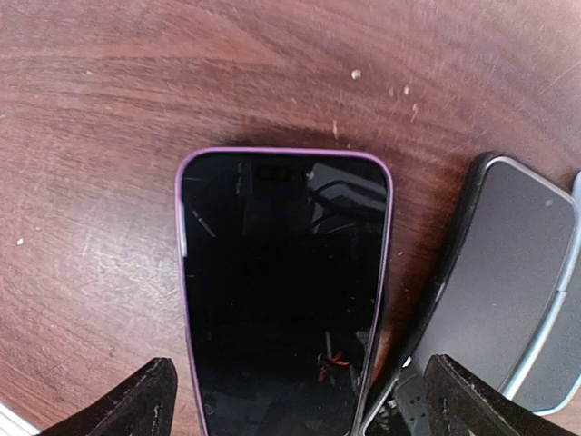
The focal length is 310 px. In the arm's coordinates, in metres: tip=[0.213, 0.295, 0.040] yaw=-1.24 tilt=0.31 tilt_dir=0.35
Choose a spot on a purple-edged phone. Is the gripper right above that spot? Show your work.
Purple-edged phone: pixel (283, 227)
Where the gripper would land: (300, 361)
Error right in the picture ≈ -0.004 m
Error up in the picture ≈ 0.050 m
Picture right, in the arm's axes = (cos(yaw), sin(yaw)) = (cos(-1.24), sin(-1.24)) = (0.325, -0.946)
Picture up, in the arm's axes = (-sin(yaw), cos(yaw)) = (0.946, 0.325)
Move = error right × picture right + error up × picture up = -0.004 × (0.325, -0.946) + 0.050 × (0.946, 0.325) = (0.046, 0.020) m
Target = tip + move = (0.213, 0.295) + (0.046, 0.020) = (0.259, 0.315) m
Length of the move = √(0.046² + 0.020²) = 0.050 m
Lined up (within 0.02 m)? 0.050 ≥ 0.02, so no
